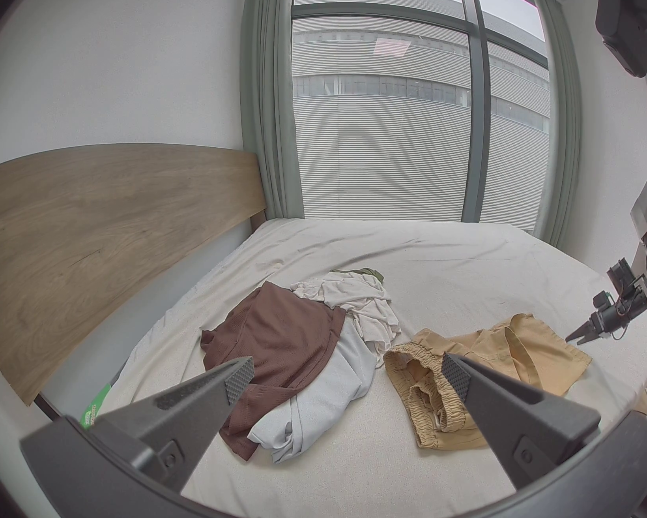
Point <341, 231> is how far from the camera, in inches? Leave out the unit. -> 44.9
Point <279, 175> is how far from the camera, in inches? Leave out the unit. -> 51.3
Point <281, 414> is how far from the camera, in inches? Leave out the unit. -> 9.8
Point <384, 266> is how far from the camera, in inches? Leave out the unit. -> 28.9
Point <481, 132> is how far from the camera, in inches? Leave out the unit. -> 42.7
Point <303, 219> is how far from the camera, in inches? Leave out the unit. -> 56.2
